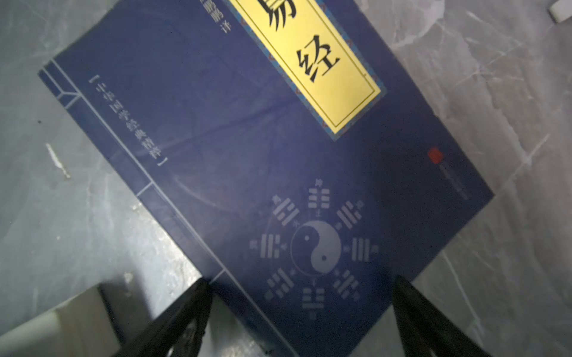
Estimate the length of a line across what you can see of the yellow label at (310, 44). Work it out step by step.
Actual size ≈ 3.8 cm
Opposite edges: (281, 67), (334, 26)
Apparent size = sqrt((334 - 281)^2 + (67 - 26)^2) = 67 px
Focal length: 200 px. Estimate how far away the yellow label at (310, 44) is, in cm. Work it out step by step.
Distance = focal length * actual size / apparent size = 200 * 3.8 / 67 = 11.3 cm
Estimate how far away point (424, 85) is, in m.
0.117
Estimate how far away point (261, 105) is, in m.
0.102
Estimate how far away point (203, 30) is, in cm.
10.3
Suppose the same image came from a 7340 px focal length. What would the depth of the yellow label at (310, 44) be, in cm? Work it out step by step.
Distance = focal length * actual size / apparent size = 7340 * 3.8 / 67 = 416.3 cm
